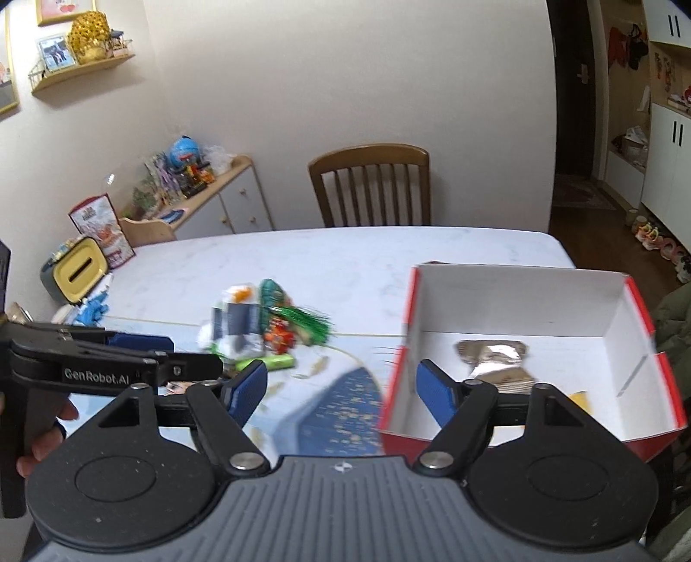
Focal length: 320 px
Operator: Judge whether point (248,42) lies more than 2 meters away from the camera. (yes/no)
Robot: no
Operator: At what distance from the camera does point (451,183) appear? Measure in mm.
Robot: Seen from the camera, point (451,183) lies at a depth of 1197 millimeters.
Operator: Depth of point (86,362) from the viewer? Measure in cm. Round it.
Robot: The range from the camera to point (86,362) is 11 centimeters.
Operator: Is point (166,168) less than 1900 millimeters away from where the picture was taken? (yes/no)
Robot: yes
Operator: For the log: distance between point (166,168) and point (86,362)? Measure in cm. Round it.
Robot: The distance separating point (166,168) and point (86,362) is roughly 133 centimeters.
